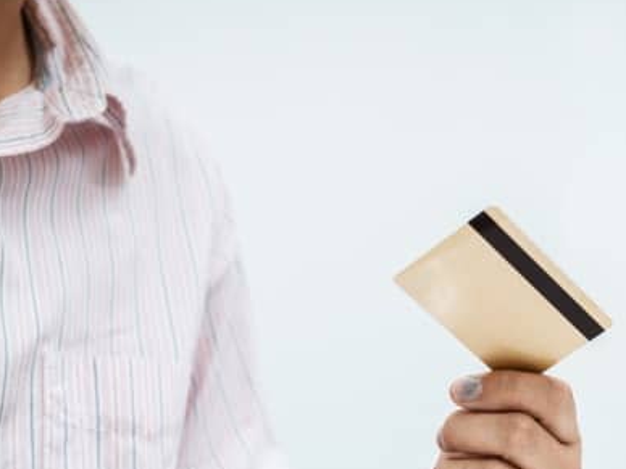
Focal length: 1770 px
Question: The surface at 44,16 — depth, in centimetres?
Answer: 100.3

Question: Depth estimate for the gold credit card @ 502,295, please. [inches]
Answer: 30.2

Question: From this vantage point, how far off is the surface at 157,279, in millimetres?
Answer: 996

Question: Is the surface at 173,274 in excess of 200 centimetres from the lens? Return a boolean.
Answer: false

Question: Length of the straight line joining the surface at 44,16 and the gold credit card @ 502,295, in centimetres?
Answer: 38.0

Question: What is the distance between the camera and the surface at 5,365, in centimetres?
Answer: 87.5

